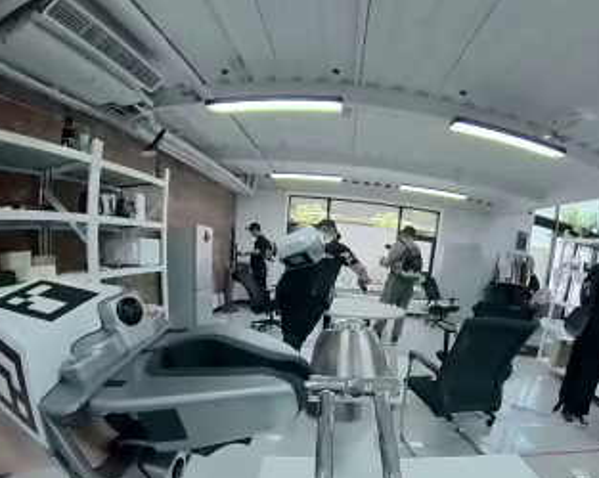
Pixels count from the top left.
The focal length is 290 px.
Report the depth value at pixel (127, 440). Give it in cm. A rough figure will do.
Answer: It's 13 centimetres away.
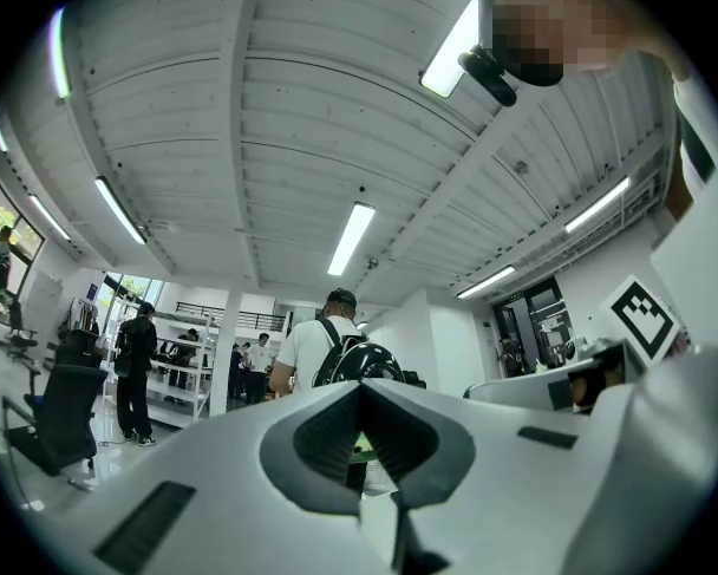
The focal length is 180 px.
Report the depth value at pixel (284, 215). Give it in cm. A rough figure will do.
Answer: It's 214 centimetres away.
